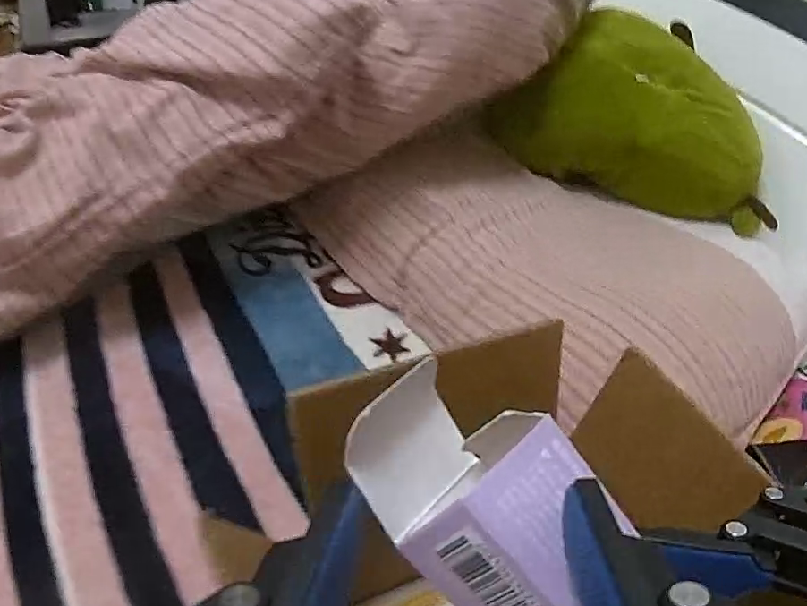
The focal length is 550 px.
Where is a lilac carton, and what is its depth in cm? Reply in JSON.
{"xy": [472, 510], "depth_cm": 11.4}
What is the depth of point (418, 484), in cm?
12.9
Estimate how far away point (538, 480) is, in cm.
12.4
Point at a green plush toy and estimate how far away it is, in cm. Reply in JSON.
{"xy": [626, 110], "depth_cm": 52.2}
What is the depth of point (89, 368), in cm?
36.3
